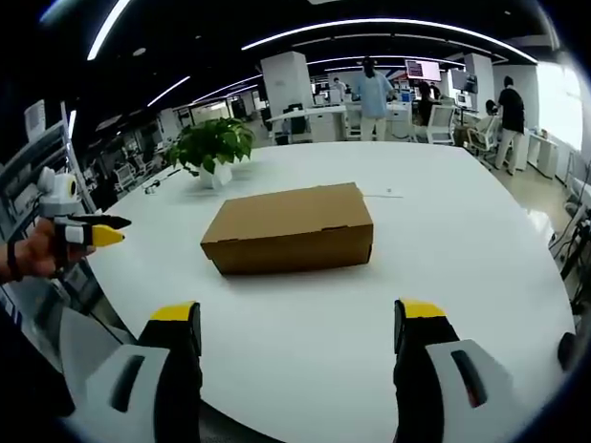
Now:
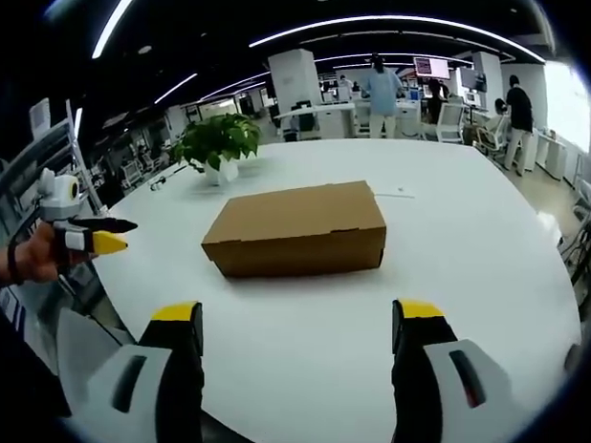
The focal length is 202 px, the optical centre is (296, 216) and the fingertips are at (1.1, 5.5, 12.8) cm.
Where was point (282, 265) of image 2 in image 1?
[277, 262]
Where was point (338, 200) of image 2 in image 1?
[328, 200]
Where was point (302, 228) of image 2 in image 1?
[295, 227]
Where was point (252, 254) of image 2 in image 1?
[249, 252]
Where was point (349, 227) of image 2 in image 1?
[338, 225]
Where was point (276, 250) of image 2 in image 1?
[272, 247]
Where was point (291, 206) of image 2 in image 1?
[284, 207]
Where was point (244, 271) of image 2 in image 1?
[241, 269]
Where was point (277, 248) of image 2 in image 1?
[273, 246]
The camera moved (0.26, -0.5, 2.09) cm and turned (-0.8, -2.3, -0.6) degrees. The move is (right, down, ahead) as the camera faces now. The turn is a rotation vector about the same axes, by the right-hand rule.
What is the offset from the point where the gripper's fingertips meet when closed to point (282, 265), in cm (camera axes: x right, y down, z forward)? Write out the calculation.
Match in image 1: (277, 262)
Lens distortion: small
Corrected for the turn = (277, 262) rotated by (0.8, 2.3, 0.6) degrees = (285, 259)
Shift in y = 259 − 265 = -6 px, too small to triangulate
Estimated depth ≈ 32.3 cm
Right of the camera ≈ -2.2 cm
Down from the camera ≈ 8.0 cm
From the fingertips = (right, down, depth) − fingertips = (-2.2, 8.0, 32.3) − (1.1, 5.5, 12.8) = (-3.3, 2.5, 19.5) cm
Would the fingertips close on that exact spot? no
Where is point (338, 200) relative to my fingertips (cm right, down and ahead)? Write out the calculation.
Match in image 1: (328, 200)
Lens distortion: small
Corrected for the turn = (328, 200) rotated by (0.8, 2.3, 0.6) degrees = (337, 197)
Shift in y = 197 − 200 = -3 px, too small to triangulate
Estimated depth ≈ 34.0 cm
Right of the camera ≈ 7.2 cm
Down from the camera ≈ -2.9 cm
From the fingertips = (right, down, depth) − fingertips = (7.2, -2.9, 34.0) − (1.1, 5.5, 12.8) = (6.1, -8.4, 21.2) cm
Would the fingertips close on that exact spot? no
